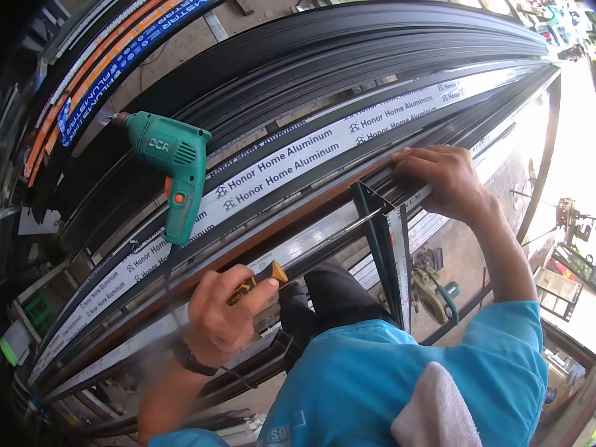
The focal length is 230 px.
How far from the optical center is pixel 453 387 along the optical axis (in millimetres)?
130

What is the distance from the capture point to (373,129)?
35.4cm

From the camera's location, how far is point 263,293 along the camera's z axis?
23.2cm

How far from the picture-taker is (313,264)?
15.24 inches

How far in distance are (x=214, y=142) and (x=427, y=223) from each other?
142.8cm

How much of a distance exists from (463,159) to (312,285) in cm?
68.7

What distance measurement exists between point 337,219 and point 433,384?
0.279 metres

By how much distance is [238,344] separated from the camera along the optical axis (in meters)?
0.246

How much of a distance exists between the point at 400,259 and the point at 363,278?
40.94 inches

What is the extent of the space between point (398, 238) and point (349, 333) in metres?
0.323

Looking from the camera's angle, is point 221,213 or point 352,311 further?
point 352,311

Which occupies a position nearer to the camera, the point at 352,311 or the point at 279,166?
the point at 279,166

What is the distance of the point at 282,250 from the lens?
36.6cm

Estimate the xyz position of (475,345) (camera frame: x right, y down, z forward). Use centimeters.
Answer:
(21.2, 14.9, 18.5)

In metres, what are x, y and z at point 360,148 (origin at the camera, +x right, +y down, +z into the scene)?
(0.104, -0.128, 0.362)

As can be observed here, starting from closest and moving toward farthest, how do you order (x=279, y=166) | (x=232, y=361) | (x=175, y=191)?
(x=175, y=191) → (x=279, y=166) → (x=232, y=361)

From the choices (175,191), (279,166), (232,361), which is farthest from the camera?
(232,361)

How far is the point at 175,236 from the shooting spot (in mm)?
304

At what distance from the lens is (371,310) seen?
1.766 ft

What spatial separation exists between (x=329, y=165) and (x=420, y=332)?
214.6cm

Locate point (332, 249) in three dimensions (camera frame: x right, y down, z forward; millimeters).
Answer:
(57, 42, 376)

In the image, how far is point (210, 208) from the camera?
34.6 cm
